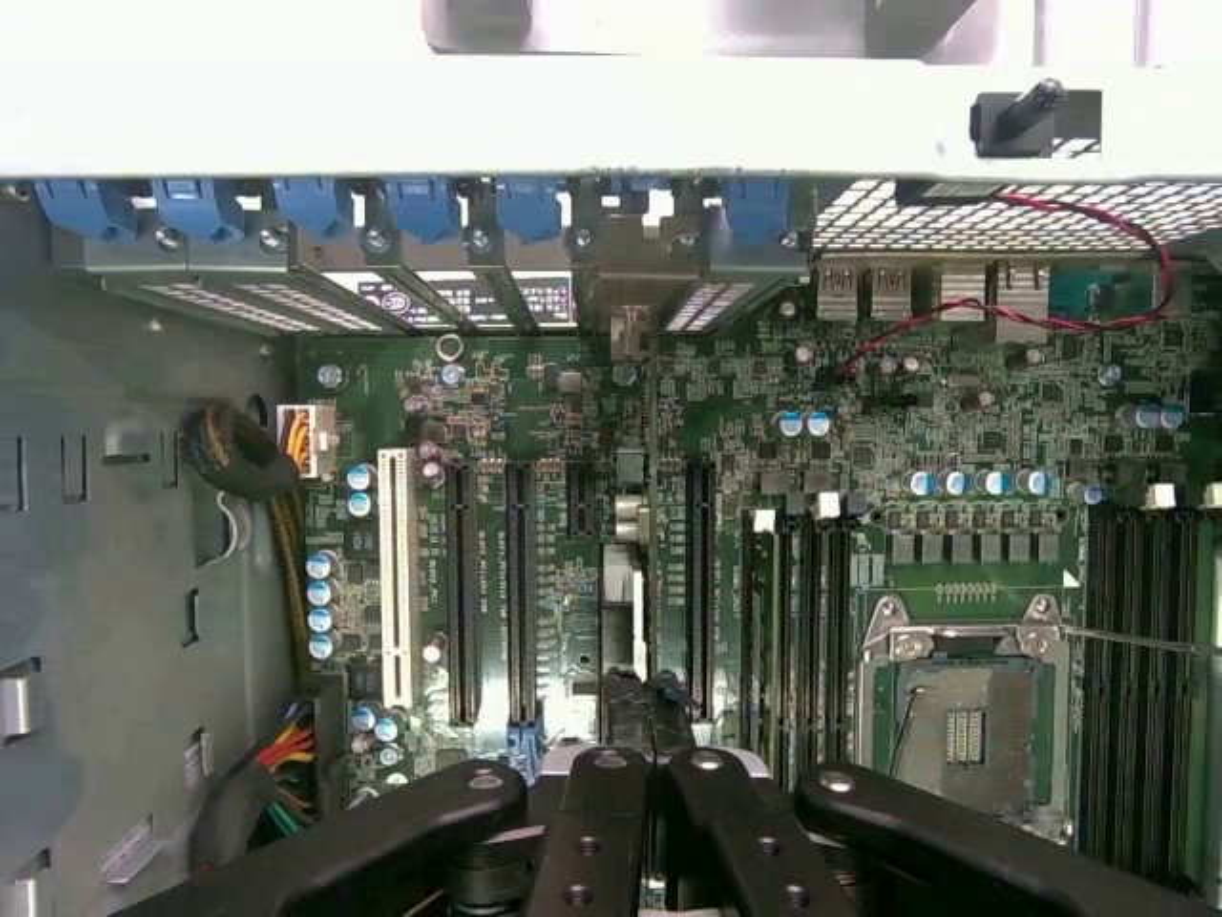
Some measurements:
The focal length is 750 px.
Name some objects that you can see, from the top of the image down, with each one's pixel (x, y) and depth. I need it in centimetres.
- blue plastic clip: [323, 207], 13.6 cm
- blue plastic clip: [94, 209], 13.4 cm
- blue plastic clip: [424, 209], 13.5 cm
- blue plastic clip: [529, 209], 13.7 cm
- blue plastic clip: [757, 209], 13.7 cm
- blue plastic clip: [210, 211], 13.4 cm
- black cable bundle: [228, 449], 19.4 cm
- black RAM slot: [579, 476], 25.5 cm
- black RAM slot: [699, 478], 25.3 cm
- black RAM slot: [518, 478], 25.4 cm
- white PCI slot: [396, 482], 24.7 cm
- black RAM slot: [463, 545], 25.7 cm
- black expansion slot: [1142, 566], 26.3 cm
- green motherboard: [890, 566], 26.2 cm
- black RAM slot: [812, 591], 26.0 cm
- black RAM slot: [839, 663], 26.2 cm
- black RAM slot: [751, 663], 26.2 cm

